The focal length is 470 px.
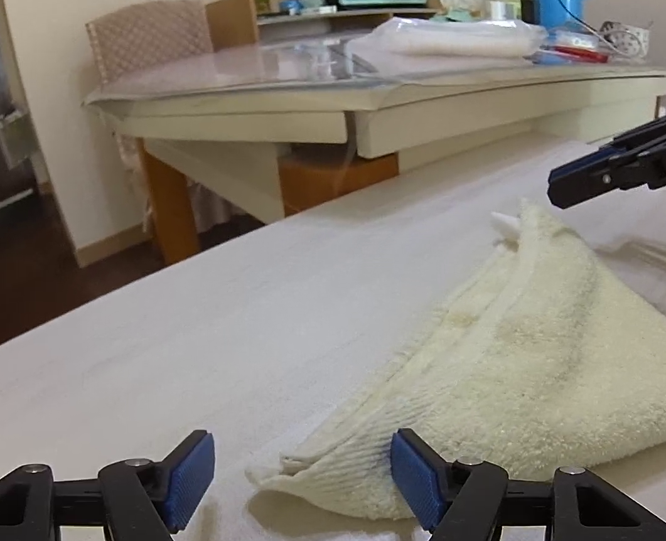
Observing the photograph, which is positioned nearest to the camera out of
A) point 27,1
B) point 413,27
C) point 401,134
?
point 401,134

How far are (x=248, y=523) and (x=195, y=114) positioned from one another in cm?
36.9

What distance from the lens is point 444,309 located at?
0.755ft

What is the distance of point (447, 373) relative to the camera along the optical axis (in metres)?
0.173

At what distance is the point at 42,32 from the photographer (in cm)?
122.9

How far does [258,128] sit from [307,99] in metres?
0.053

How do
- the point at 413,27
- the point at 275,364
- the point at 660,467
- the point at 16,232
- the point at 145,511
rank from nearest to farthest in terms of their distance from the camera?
the point at 145,511 → the point at 660,467 → the point at 275,364 → the point at 413,27 → the point at 16,232

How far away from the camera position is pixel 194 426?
0.614 ft

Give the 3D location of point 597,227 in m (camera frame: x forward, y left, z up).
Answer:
(0.313, -0.200, 0.037)

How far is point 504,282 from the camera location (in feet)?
0.788

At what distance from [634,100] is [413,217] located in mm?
674

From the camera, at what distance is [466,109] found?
42.2 centimetres

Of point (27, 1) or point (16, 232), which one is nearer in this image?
point (27, 1)

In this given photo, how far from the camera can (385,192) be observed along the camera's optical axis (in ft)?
1.273

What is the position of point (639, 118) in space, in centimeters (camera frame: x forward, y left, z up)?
(76.2, -61.7, 32.2)

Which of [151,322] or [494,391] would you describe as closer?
[494,391]

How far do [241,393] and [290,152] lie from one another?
0.914 ft

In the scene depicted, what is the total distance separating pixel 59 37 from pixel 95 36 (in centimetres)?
17.3

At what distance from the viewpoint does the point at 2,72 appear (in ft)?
7.022

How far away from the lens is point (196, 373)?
0.217 metres

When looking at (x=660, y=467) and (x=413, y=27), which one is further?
(x=413, y=27)

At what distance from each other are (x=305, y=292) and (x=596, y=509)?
0.691 feet

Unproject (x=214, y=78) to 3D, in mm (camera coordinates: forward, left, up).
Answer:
(459, 121, 207)
